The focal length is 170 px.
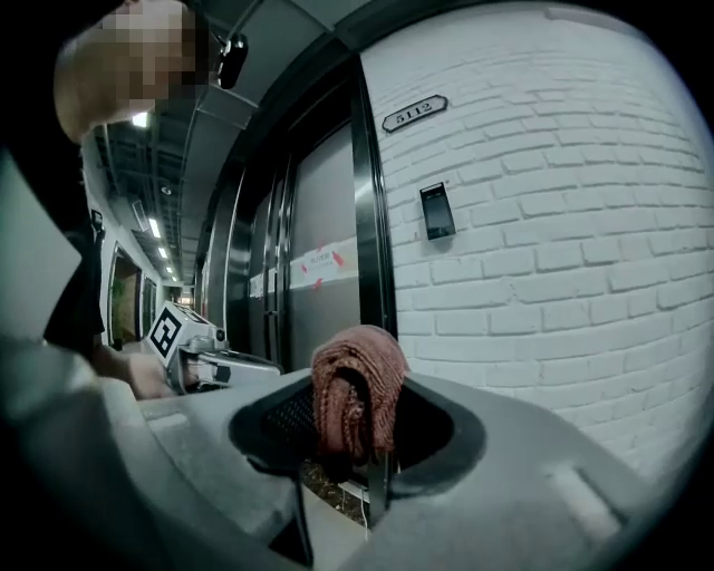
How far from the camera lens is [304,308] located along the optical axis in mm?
1035

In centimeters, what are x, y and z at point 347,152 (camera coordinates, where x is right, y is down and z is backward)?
(-7.0, -84.4, -90.8)

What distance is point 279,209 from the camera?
124.8cm

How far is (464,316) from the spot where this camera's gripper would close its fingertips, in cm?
36.7

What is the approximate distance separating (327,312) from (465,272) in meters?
0.70

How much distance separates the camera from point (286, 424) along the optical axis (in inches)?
2.42

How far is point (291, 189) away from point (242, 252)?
1088mm

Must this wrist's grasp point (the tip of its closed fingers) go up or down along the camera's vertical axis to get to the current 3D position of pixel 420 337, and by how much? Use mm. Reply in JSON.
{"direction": "down", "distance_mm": 87}

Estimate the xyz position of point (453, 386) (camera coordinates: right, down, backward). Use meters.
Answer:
(0.049, 0.052, -0.073)

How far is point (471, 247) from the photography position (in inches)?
14.25

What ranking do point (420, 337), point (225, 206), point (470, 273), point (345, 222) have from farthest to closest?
point (225, 206), point (345, 222), point (420, 337), point (470, 273)

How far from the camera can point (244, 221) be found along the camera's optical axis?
1861mm

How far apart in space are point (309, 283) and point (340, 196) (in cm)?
54.9

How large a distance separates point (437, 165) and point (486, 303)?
412 mm

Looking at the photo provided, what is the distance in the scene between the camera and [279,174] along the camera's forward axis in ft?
4.36

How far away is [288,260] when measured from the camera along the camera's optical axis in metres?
1.19

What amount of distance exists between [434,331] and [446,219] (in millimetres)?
286

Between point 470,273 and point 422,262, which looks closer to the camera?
point 470,273

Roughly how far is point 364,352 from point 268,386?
0.166 feet

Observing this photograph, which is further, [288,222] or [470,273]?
[288,222]

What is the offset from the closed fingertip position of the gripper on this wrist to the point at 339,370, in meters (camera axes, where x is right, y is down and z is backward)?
(-0.002, -0.012, 0.031)

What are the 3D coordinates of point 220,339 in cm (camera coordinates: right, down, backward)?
(-20.8, 8.2, -20.6)

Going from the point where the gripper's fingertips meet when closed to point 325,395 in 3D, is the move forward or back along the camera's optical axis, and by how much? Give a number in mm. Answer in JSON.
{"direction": "back", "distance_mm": 30}

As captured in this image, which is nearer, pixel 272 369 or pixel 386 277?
pixel 272 369

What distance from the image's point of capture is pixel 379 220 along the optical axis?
490 mm

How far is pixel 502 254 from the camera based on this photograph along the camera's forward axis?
0.32m

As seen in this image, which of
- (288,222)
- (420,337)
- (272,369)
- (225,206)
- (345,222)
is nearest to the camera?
(272,369)
